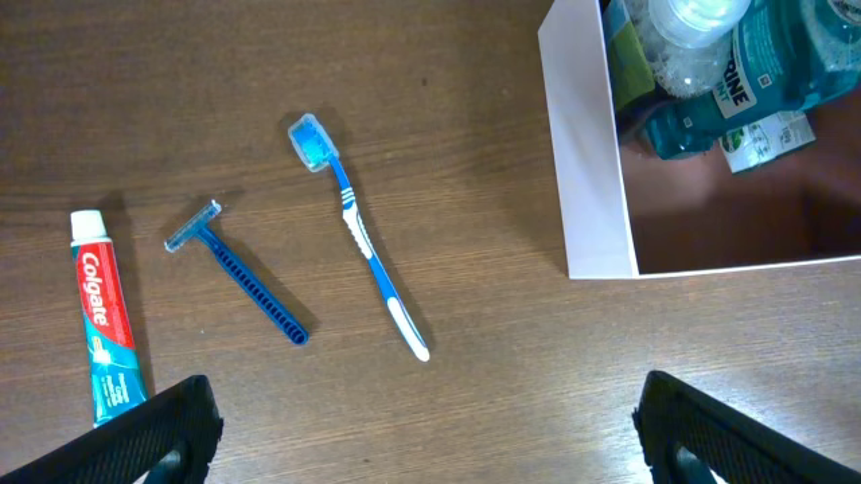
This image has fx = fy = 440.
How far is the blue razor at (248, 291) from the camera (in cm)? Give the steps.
Actual size ≈ 10.9 cm
Edges: (188, 222), (294, 344)
Apparent size = √((294 - 188)² + (344 - 222)²) = 162 px
Depth = focal length × actual size / apparent size = 440 × 10.9 / 162 = 29.6 cm
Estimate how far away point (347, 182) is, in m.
0.304
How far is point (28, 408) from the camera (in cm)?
28.8
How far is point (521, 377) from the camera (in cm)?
30.9
